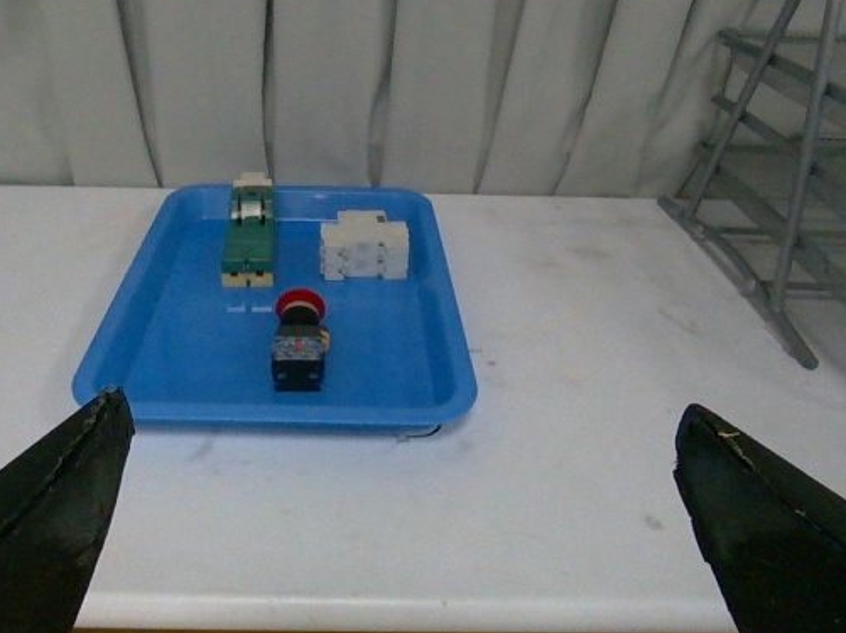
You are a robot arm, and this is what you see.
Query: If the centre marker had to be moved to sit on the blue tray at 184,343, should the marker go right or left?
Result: Left.
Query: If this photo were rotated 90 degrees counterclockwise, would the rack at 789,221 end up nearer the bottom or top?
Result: Top.
